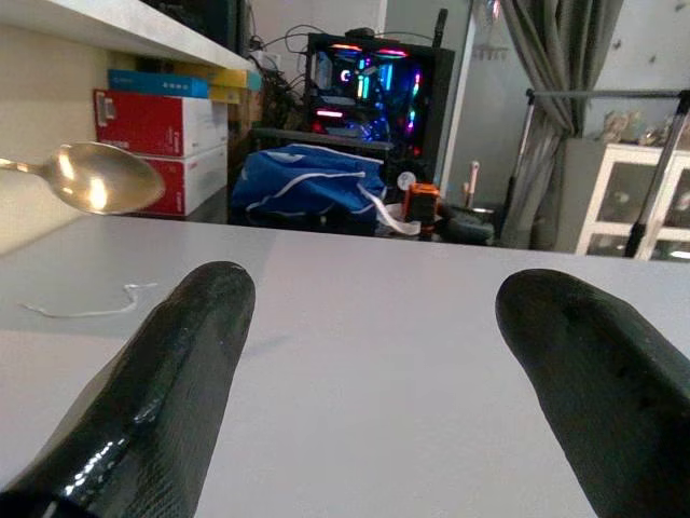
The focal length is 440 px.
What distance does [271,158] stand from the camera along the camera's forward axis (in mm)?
863

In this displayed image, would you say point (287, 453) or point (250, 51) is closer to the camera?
point (287, 453)

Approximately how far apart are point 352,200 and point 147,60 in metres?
0.50

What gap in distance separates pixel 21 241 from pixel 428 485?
59.9 cm

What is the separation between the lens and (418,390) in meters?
0.37

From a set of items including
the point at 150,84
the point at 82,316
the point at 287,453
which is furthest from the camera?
the point at 150,84

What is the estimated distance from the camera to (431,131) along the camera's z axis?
1.22 m

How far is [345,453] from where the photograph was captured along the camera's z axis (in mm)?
295

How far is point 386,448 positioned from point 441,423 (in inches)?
2.13

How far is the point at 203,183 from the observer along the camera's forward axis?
90.0 cm

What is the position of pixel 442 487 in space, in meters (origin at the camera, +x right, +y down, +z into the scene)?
(0.064, 0.148, 0.276)

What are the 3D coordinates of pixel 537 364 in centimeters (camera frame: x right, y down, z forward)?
(4.0, 2.2, 8.9)

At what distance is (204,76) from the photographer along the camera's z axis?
2.884ft

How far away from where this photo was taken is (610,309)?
0.243 ft

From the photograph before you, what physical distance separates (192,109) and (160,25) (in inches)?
10.46

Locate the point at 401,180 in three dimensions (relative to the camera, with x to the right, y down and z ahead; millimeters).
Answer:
(144, -180, 1072)

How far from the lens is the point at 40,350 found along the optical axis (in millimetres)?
371

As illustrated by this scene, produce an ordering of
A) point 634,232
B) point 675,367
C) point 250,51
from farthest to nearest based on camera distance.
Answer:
point 250,51 → point 634,232 → point 675,367

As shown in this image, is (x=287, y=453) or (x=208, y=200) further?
(x=208, y=200)

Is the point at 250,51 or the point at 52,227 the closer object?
the point at 52,227

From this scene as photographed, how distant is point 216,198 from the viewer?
0.96 metres

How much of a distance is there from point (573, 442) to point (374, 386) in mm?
299

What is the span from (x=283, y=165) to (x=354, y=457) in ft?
2.13
